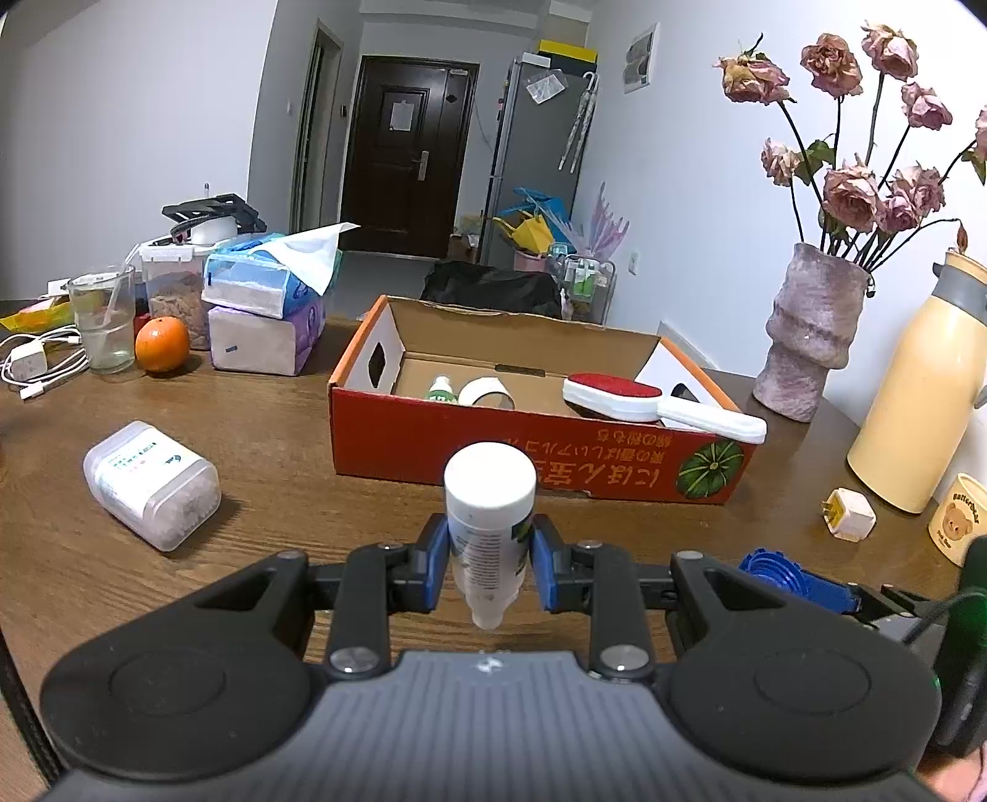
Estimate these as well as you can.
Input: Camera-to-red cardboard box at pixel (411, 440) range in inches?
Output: 12.0 inches
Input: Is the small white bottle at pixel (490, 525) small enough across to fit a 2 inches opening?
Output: Yes
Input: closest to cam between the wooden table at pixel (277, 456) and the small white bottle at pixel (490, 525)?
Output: The small white bottle
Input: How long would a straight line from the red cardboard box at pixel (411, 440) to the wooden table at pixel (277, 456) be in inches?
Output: 4.4 inches
